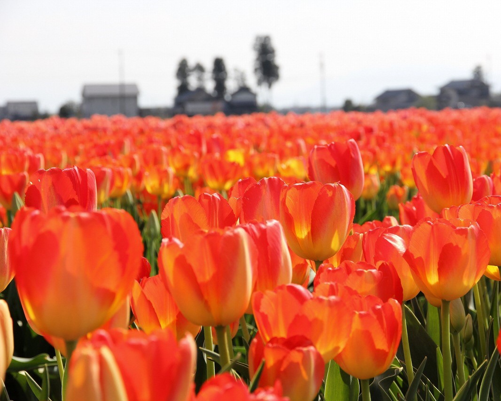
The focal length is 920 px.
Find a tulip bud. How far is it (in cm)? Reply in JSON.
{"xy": [457, 315], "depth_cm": 70.1}
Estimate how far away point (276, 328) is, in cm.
50.8
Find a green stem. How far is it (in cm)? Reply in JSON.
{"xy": [407, 346], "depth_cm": 63.8}
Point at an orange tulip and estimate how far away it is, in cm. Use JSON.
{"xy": [74, 266], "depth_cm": 46.9}
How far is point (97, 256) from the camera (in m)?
0.471
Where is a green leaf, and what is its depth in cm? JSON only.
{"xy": [422, 346], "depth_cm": 75.1}
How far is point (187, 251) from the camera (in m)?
0.514
